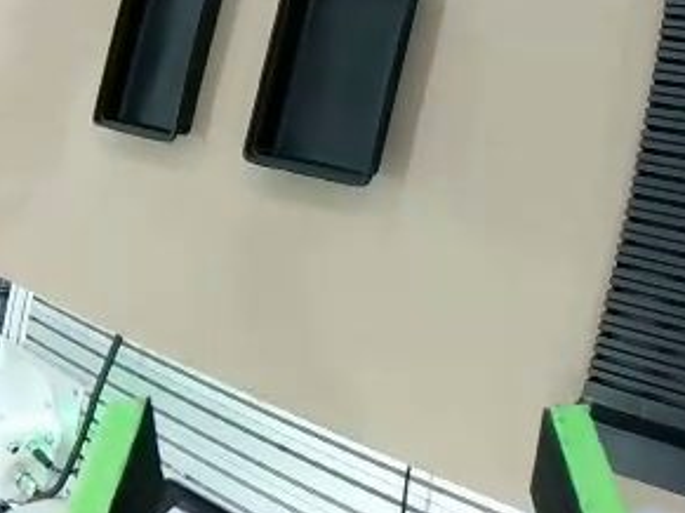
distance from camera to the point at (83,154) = 921 millimetres
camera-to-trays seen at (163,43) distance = 852 millimetres
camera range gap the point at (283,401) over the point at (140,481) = 603 millimetres
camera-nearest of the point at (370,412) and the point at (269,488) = the point at (370,412)
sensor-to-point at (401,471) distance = 810 millimetres
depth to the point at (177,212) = 824 millimetres
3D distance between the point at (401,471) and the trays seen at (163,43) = 502 millimetres
